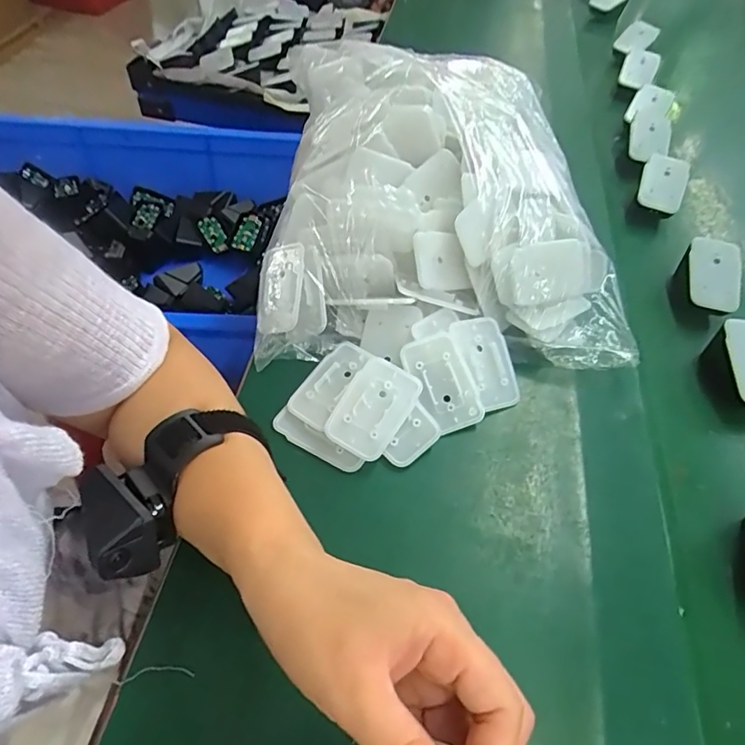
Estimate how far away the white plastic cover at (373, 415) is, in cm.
34.5
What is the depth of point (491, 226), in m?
0.374
